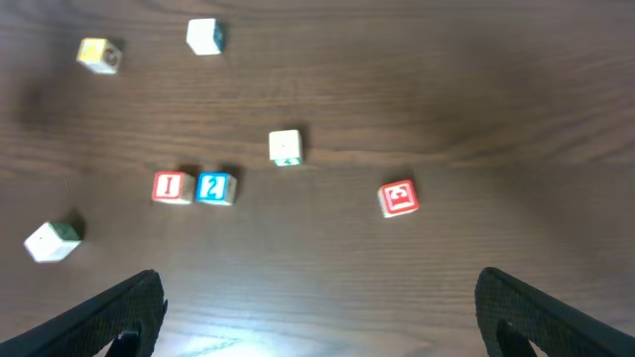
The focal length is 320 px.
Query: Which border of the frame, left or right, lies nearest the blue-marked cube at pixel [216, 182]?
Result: Left
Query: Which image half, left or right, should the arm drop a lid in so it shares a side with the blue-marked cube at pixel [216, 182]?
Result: Left
